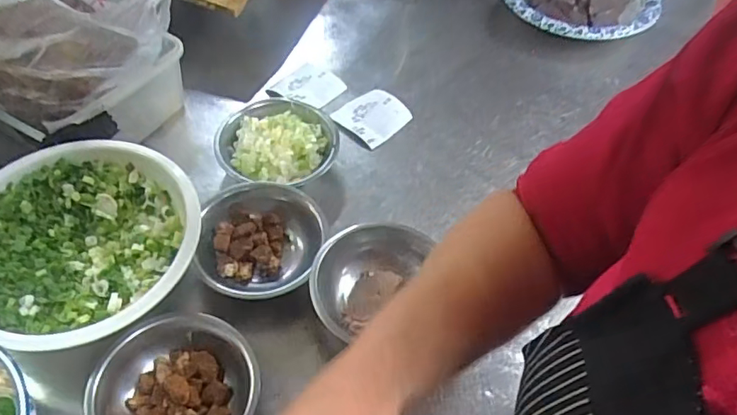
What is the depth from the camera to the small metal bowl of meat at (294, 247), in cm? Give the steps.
Opposite edges: (198, 241), (325, 241)
Physical size parallel to the image plane ~ 12.5 cm
Apparent size = 325 - 198 = 127 px
Focal length ~ 550 px
Depth = focal length * physical size / apparent size = 550 * 12.5 / 127 = 54.1 cm
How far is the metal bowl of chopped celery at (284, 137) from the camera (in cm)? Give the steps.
Opposite edges: (214, 142), (339, 142)
Physical size parallel to the image plane ~ 14.0 cm
Apparent size = 339 - 214 = 125 px
Depth = focal length * physical size / apparent size = 550 * 14.0 / 125 = 61.6 cm
